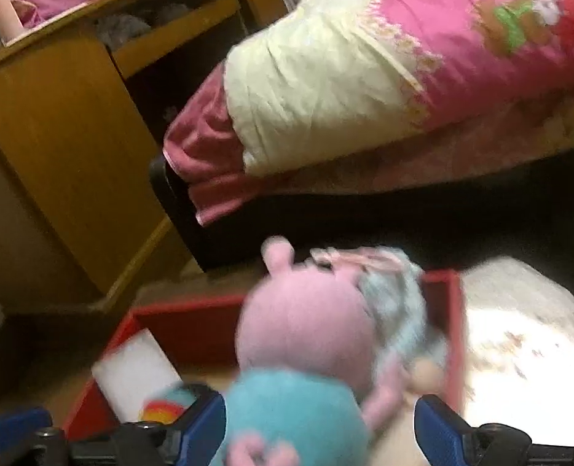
Query: I'd like the distance from the camera to the spot at (561, 360). Reply in plain English.
Result: Along the camera's viewing axis, the spot at (561, 360) is 25.7 centimeters out.
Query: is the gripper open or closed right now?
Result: Open, fingers apart
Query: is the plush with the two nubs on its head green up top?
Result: No, its head is pink
Query: What's the depth of the pig plush at (290, 441) in this frame? Reply in plain English.
Result: The pig plush at (290, 441) is at a depth of 15.8 centimeters.
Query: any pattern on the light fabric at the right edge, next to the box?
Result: Yes, it's whitish with small scattered yellowish-brown marks.
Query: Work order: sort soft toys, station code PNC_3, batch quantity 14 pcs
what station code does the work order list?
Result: PNC_3
